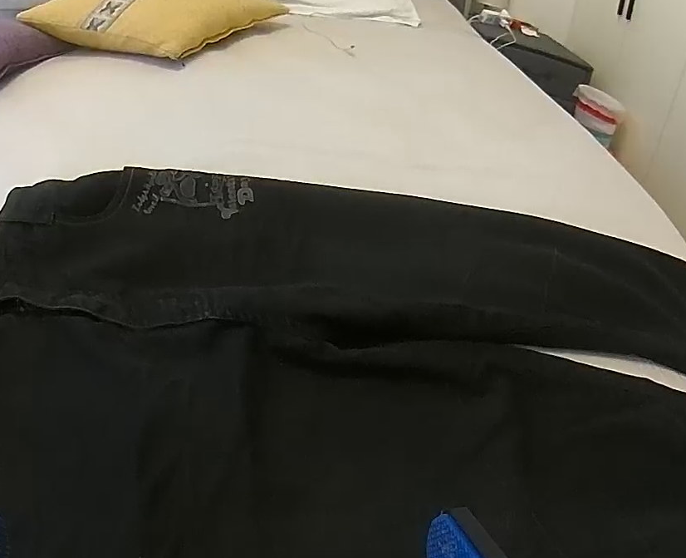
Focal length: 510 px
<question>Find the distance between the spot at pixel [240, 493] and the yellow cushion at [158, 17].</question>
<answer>97.8 centimeters</answer>
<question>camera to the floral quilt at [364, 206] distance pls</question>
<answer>Can't see any floral quilt</answer>
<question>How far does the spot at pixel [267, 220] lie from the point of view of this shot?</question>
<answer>50.7 centimeters</answer>
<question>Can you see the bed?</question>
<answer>Yes</answer>
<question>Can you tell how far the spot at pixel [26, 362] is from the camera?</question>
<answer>32.9 centimeters</answer>
